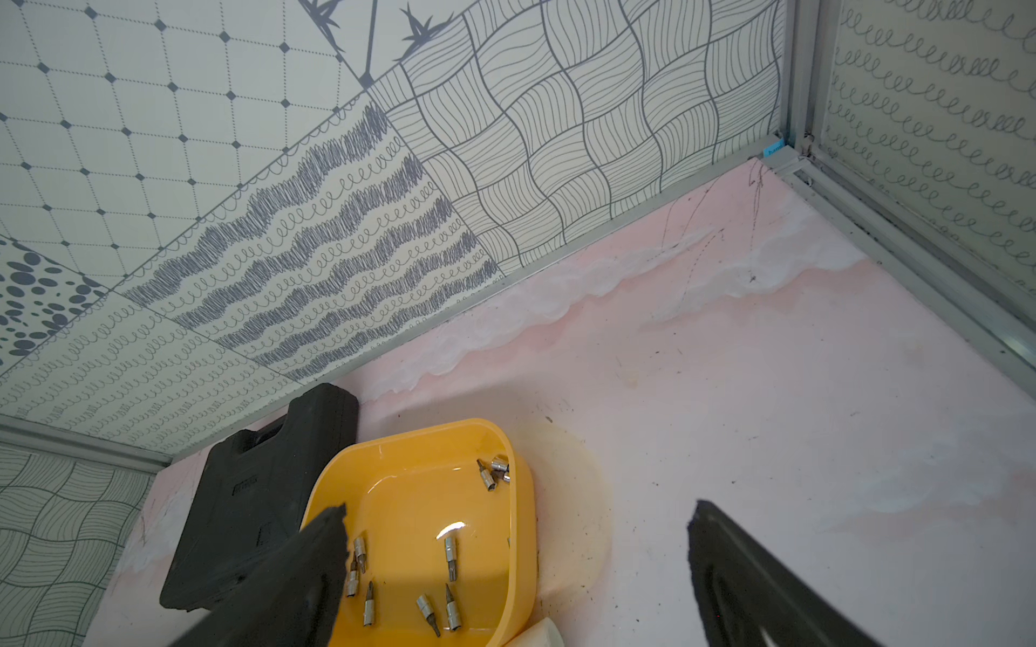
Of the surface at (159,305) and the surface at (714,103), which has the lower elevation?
The surface at (714,103)
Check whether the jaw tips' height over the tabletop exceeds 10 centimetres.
Yes
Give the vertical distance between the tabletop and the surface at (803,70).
Roughly 5.4 centimetres
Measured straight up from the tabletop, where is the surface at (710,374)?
Roughly 0.0 centimetres
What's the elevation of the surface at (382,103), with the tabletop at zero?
Roughly 24.3 centimetres
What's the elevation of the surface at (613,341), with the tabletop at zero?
Roughly 0.0 centimetres
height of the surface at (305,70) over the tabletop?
Roughly 29.6 centimetres
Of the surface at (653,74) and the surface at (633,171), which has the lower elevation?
The surface at (633,171)
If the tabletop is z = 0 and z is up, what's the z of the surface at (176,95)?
Roughly 33.9 centimetres
